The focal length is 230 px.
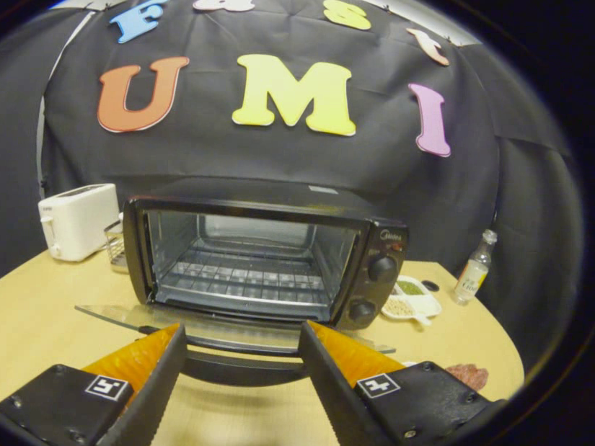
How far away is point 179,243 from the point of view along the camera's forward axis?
1.093ft

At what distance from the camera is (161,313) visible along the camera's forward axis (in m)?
0.273

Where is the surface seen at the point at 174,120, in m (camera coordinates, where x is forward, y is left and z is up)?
(0.518, 0.316, 0.338)

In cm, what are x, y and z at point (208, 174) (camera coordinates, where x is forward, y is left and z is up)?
(57.5, 23.2, 15.2)

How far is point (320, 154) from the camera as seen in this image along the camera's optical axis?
23.92 inches

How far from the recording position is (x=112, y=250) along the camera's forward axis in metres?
0.384

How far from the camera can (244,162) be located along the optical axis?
0.585 meters

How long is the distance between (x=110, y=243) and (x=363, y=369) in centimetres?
56.2

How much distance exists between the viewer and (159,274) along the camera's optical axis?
267 mm

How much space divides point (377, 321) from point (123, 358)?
36.9cm

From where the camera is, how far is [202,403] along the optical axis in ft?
0.495

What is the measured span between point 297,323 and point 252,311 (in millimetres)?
64

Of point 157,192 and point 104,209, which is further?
point 104,209

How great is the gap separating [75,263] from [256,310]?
0.426 m

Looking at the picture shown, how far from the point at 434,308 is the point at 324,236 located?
0.283 meters

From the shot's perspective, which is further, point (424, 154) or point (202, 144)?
point (424, 154)

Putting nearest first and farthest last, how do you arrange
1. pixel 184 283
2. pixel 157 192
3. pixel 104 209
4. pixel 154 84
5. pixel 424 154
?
pixel 157 192 → pixel 184 283 → pixel 104 209 → pixel 154 84 → pixel 424 154

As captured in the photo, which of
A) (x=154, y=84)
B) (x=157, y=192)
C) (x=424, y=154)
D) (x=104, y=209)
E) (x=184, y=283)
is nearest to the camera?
(x=157, y=192)

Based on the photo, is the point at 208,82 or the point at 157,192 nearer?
the point at 157,192

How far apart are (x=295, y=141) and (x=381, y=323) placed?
525 millimetres

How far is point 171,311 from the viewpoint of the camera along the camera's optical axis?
264 millimetres

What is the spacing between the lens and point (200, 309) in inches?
10.63

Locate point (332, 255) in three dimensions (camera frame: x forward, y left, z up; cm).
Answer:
(32.9, -5.2, -5.2)
